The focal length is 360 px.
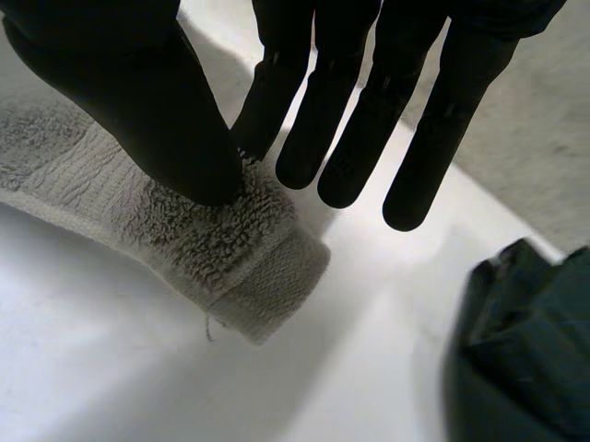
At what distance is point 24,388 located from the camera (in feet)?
0.448

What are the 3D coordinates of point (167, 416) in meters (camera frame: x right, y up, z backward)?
(-0.053, -0.084, -0.152)

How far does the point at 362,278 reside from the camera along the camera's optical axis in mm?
265

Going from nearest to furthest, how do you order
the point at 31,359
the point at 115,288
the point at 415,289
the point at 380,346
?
the point at 31,359
the point at 115,288
the point at 380,346
the point at 415,289

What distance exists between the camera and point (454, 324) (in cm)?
28.0

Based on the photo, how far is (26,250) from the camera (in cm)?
16.8

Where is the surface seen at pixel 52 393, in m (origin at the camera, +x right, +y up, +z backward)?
(-0.093, -0.068, -0.140)

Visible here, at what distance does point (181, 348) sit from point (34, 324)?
6.2cm

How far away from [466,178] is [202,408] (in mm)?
524

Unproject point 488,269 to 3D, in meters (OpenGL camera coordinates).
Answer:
(0.181, -0.047, -0.333)

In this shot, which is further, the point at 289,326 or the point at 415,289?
the point at 415,289

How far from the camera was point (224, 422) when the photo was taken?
161mm

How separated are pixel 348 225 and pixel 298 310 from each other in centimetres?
10.9

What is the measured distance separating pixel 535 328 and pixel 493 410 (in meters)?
0.052

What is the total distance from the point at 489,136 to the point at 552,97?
90mm

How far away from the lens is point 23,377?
0.455ft

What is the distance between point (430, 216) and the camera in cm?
38.7

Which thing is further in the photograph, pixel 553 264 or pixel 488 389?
pixel 553 264

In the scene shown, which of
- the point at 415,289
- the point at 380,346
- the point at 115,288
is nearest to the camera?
the point at 115,288

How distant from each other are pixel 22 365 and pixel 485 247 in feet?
1.370

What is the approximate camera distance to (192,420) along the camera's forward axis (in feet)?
0.511

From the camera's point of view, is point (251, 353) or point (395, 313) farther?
point (395, 313)

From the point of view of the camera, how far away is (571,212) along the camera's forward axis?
512 millimetres
